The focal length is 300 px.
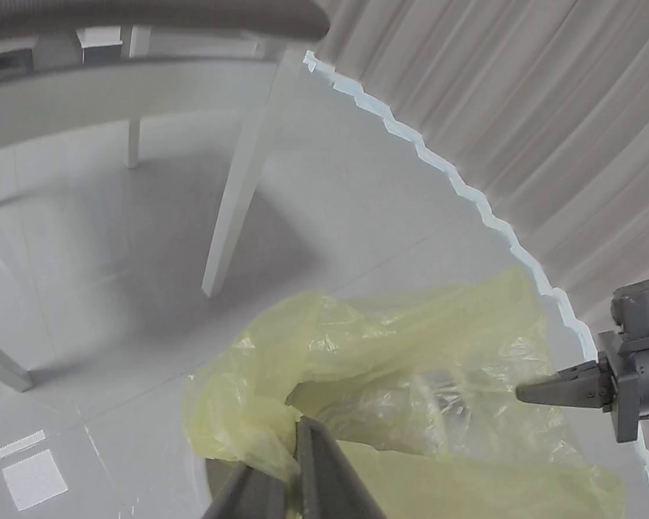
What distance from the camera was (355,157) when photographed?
3.395 ft

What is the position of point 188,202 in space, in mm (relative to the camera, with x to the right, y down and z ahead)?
(-285, -124, 595)

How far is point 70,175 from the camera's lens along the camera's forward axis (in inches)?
19.44

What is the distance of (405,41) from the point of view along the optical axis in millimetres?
1233

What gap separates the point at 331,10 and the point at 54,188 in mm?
1637

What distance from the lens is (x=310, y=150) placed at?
0.932 meters

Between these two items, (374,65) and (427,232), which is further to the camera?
(374,65)

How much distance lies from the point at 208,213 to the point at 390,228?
503 mm

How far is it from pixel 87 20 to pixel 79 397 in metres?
0.437

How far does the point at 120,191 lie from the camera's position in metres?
0.529

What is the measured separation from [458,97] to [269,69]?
1286 mm

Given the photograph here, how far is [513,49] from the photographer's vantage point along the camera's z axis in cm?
96.0

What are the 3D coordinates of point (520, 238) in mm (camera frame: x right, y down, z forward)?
(857, -93, 1214)

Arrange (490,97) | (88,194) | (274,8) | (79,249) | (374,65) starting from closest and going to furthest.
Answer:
(274,8) < (79,249) < (88,194) < (490,97) < (374,65)

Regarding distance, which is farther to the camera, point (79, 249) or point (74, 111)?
point (79, 249)

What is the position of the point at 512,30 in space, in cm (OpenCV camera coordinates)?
(76.1, -89.0, 92.2)

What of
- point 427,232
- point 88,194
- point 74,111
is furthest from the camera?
point 427,232

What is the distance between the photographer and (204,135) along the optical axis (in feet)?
2.478

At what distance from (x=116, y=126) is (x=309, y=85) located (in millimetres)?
964

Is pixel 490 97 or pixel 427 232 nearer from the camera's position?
pixel 427 232

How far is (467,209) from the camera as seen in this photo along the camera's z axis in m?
1.224

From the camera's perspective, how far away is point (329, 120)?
1155 mm

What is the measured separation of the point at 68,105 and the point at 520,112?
1393 mm
